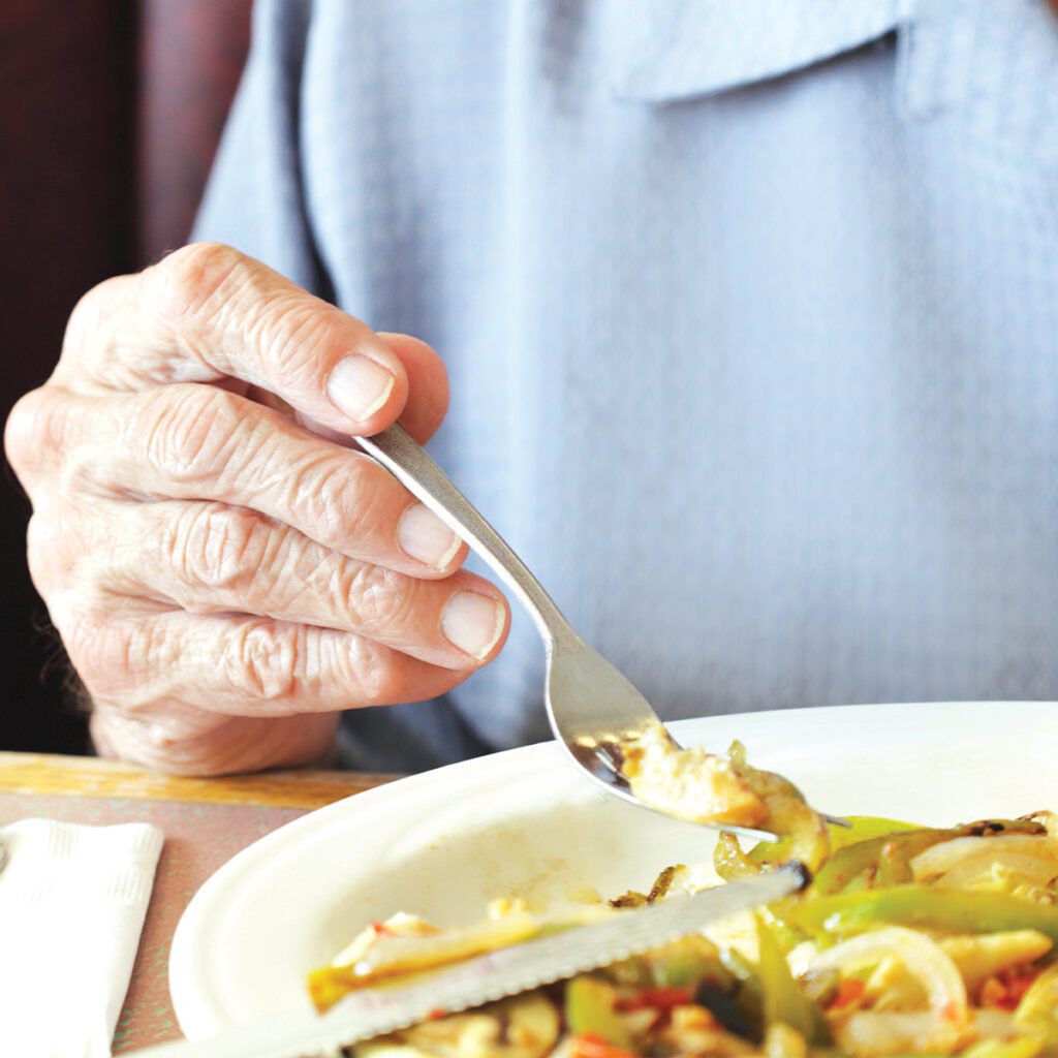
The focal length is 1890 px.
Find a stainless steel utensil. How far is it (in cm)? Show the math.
Location: (572, 662)
Opposite edges: (386, 430), (746, 836)
Apparent span = sqrt((746 - 386)^2 + (836 - 430)^2) = 543 px
True span ≈ 12.9 cm
Distance from the camera = focal length * true span / apparent span = 1890 * 12.9 / 543 = 44.9 cm
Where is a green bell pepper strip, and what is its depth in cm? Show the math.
Location: (901, 852)
Opposite edges: (814, 880), (1037, 823)
Apparent span = sqrt((1037 - 814)^2 + (880 - 823)^2) = 230 px
True span ≈ 5.0 cm
Distance from the camera = focal length * true span / apparent span = 1890 * 5.0 / 230 = 41.1 cm
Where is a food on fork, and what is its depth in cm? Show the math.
Location: (722, 791)
Opposite edges: (621, 749), (829, 838)
Apparent span = sqrt((829 - 621)^2 + (838 - 749)^2) = 226 px
True span ≈ 4.9 cm
Distance from the camera = focal length * true span / apparent span = 1890 * 4.9 / 226 = 41.0 cm
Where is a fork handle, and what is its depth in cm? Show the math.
Location: (466, 525)
Opposite edges: (381, 434), (573, 642)
Apparent span = sqrt((573 - 381)^2 + (642 - 434)^2) = 283 px
True span ≈ 6.8 cm
Distance from the camera = focal length * true span / apparent span = 1890 * 6.8 / 283 = 45.4 cm
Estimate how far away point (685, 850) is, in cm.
46.8
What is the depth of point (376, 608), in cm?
48.8
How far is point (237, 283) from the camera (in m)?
0.495
